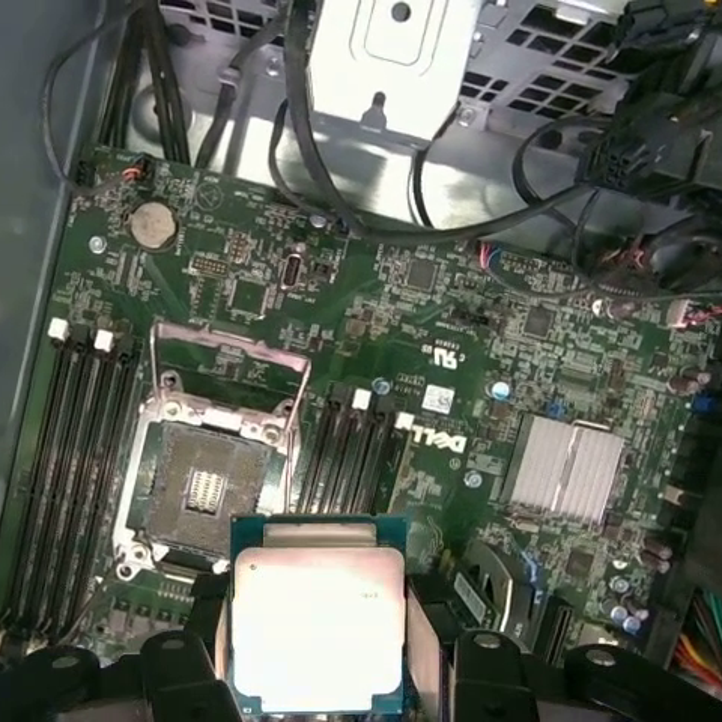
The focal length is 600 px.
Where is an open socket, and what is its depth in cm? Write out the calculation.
Position in the image: (205, 494)
Opposite edges: (130, 447), (290, 477)
Size in the image = √((290 - 130)² + (477 - 447)²) = 163 px
Physical size ≈ 7.6 cm
Depth = focal length × physical size / size in the image = 600 × 7.6 / 163 = 28.0 cm
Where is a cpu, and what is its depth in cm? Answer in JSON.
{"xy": [316, 629], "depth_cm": 14.4}
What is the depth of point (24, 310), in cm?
25.8
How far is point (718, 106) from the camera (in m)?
0.190
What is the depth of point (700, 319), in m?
0.276
